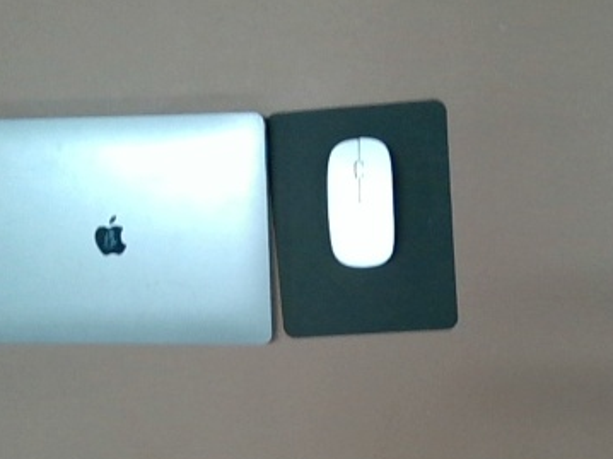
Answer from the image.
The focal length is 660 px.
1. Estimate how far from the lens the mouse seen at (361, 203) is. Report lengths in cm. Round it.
Approximately 60 centimetres
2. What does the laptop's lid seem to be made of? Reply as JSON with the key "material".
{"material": "metal"}
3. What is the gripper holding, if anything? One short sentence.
No gripper is in view, and nothing is seen being held.
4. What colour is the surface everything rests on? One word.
Brown
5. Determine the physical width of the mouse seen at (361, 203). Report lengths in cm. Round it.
Approximately 6 centimetres
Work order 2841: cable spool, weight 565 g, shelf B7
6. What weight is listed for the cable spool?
565 g
